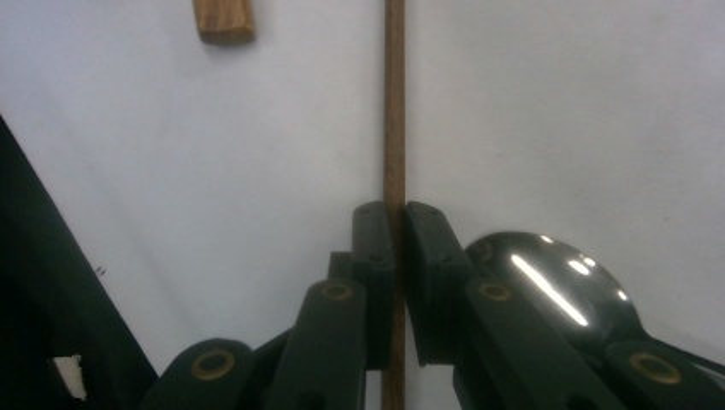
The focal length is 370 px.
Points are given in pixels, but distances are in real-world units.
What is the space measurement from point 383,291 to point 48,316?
0.383 feet

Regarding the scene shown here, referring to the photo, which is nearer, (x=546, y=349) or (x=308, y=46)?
(x=546, y=349)

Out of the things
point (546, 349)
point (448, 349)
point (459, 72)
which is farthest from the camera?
point (459, 72)

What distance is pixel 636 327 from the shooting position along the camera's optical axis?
108 mm

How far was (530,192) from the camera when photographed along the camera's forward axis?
0.365ft

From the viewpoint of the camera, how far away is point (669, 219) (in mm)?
109

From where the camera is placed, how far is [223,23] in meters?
0.106

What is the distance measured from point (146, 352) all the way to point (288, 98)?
92 millimetres

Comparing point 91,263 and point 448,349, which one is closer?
point 448,349

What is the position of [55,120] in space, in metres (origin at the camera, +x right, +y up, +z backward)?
(-0.099, 0.028, -0.120)

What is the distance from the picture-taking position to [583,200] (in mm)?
110

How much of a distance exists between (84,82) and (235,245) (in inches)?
2.86

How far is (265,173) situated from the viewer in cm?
11.6

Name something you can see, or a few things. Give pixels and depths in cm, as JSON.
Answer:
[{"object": "chopstick", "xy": [394, 103], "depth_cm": 11.2}]

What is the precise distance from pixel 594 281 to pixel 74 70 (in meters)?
0.176

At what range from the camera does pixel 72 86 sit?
12.0cm

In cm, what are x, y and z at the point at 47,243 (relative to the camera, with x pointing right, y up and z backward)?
(-10.2, -1.2, -11.9)

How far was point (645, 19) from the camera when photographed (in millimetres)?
110
